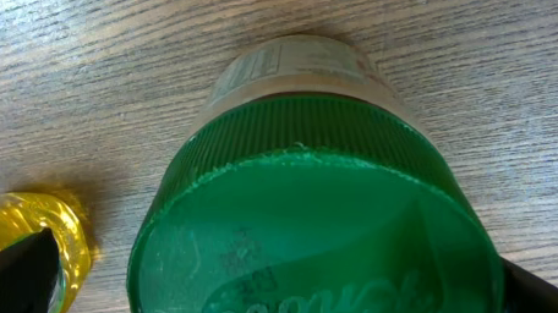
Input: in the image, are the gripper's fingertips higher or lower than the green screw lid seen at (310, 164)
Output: lower
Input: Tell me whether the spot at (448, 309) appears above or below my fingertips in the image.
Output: below
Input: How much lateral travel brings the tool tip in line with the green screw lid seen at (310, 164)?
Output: 0.4 in to the right
